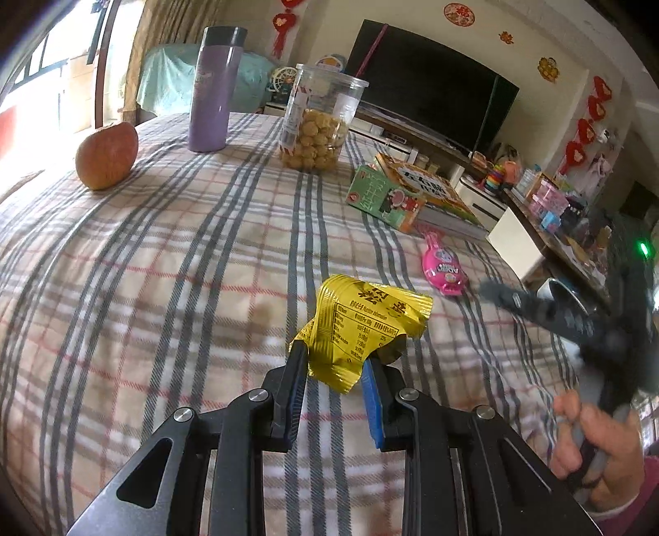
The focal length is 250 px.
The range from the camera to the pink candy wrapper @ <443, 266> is 9 inches.
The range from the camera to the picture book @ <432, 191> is 14 inches.
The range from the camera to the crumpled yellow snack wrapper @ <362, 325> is 4 inches.
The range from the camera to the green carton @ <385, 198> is 11 inches.
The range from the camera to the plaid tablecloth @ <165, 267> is 6 inches.
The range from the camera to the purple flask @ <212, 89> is 9 inches.
